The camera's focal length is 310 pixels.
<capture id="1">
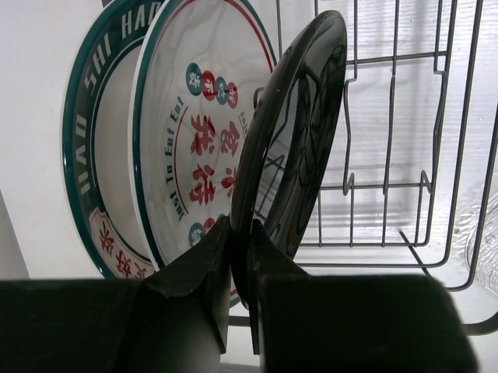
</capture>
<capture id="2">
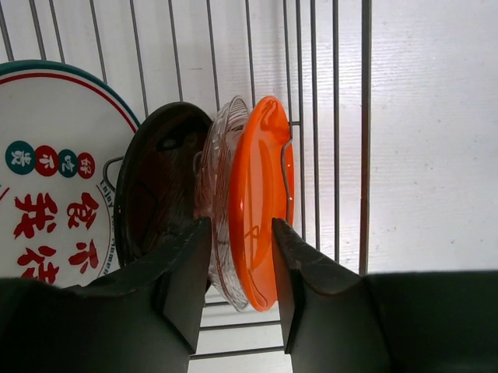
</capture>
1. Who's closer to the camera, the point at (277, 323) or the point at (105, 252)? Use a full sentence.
Of the two, the point at (277, 323) and the point at (105, 252), the one nearest the camera is the point at (105, 252).
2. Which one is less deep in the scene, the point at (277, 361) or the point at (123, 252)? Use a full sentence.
Of the point at (277, 361) and the point at (123, 252), the one in front from the camera's view is the point at (123, 252).
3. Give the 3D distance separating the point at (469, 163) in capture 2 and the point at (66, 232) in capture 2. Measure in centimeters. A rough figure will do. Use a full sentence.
A string stretched from the point at (469, 163) in capture 2 to the point at (66, 232) in capture 2 would measure 36cm.
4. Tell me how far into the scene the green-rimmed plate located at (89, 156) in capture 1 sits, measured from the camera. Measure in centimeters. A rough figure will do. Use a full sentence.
Relative to the camera, the green-rimmed plate located at (89, 156) in capture 1 sits at a depth of 14cm.
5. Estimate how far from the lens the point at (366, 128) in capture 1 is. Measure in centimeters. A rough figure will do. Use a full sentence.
The estimated depth of the point at (366, 128) in capture 1 from the camera is 28cm.
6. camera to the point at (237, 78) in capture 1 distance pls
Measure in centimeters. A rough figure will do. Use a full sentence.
The estimated depth of the point at (237, 78) in capture 1 from the camera is 22cm.
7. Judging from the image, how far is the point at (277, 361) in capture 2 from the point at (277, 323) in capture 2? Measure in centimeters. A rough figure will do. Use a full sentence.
The point at (277, 361) in capture 2 and the point at (277, 323) in capture 2 are 5cm apart.
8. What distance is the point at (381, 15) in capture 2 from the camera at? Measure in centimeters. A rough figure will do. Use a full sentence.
Seen from the camera, the point at (381, 15) in capture 2 lies at a depth of 27cm.
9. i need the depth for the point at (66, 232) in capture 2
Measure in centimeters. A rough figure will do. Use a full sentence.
The photo places the point at (66, 232) in capture 2 at a depth of 19cm.
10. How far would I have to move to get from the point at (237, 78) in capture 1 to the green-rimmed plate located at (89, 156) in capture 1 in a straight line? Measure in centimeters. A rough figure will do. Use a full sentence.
A straight line from the point at (237, 78) in capture 1 to the green-rimmed plate located at (89, 156) in capture 1 would be 13cm long.
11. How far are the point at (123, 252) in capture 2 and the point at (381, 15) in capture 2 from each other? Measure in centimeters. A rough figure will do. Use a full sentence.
The Euclidean distance from the point at (123, 252) in capture 2 to the point at (381, 15) in capture 2 measures 28cm.
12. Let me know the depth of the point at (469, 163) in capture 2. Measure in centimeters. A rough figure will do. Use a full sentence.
Along the camera's viewing axis, the point at (469, 163) in capture 2 is 30cm out.
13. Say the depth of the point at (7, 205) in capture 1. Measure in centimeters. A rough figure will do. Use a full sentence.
The photo places the point at (7, 205) in capture 1 at a depth of 39cm.
